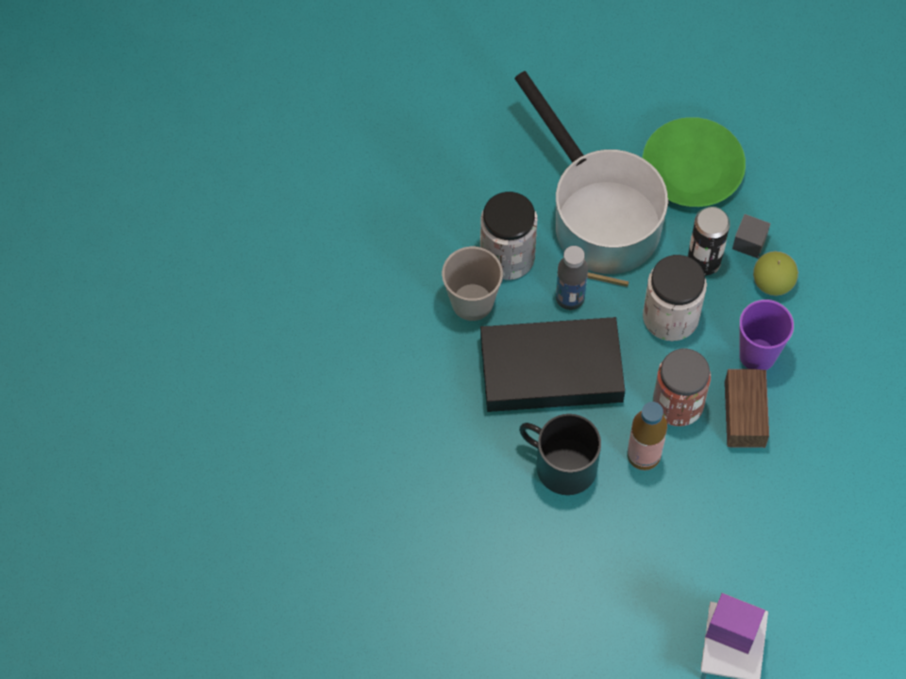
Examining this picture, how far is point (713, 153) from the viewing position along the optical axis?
3.298 meters

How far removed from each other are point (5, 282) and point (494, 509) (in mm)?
845

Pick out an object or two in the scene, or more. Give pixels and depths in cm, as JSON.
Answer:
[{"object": "block", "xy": [750, 236], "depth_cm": 319.0}, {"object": "jar", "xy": [674, 297], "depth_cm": 304.5}]

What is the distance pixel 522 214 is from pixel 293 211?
39.2 cm

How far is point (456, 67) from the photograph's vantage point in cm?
337.6

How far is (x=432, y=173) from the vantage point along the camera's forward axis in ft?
10.797

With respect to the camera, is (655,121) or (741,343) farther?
(655,121)

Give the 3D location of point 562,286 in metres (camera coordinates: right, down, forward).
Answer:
(0.166, -0.080, 3.124)

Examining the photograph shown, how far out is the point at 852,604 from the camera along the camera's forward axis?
2.981m

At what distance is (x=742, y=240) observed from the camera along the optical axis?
3191 millimetres

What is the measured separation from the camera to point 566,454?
308.0 centimetres

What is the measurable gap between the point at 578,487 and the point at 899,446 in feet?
1.599

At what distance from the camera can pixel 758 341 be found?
315.6cm

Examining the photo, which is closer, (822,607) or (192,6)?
(822,607)

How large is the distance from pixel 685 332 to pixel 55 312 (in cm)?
96.8

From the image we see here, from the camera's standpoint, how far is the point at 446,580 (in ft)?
9.849

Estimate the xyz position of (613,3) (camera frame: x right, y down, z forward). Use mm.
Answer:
(266, -557, 3426)
